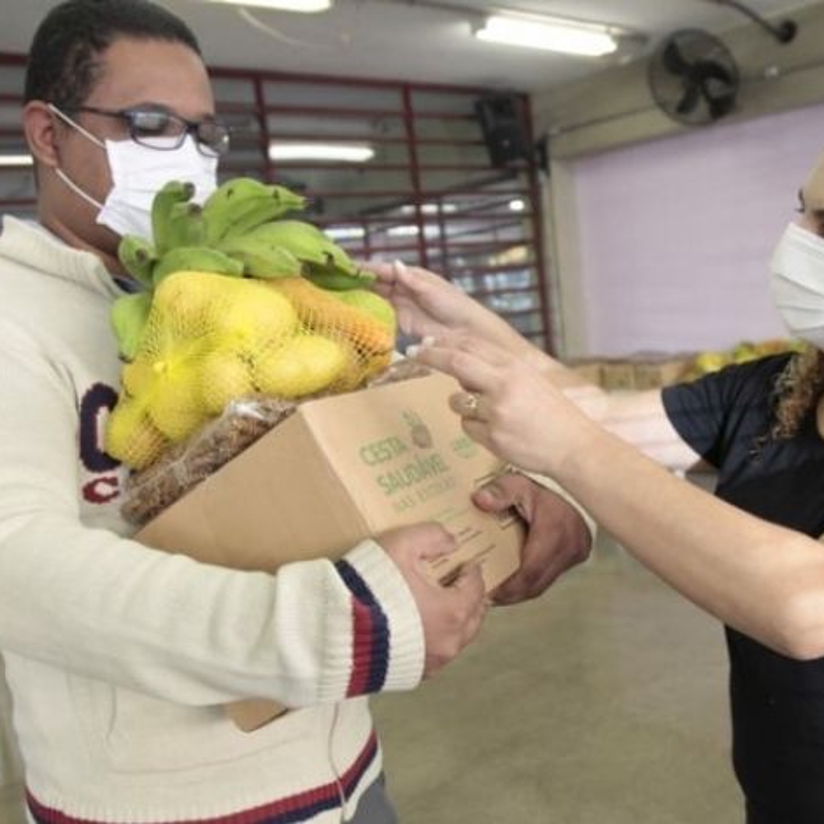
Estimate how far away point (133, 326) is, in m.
0.892
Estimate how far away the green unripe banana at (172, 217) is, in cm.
94.2
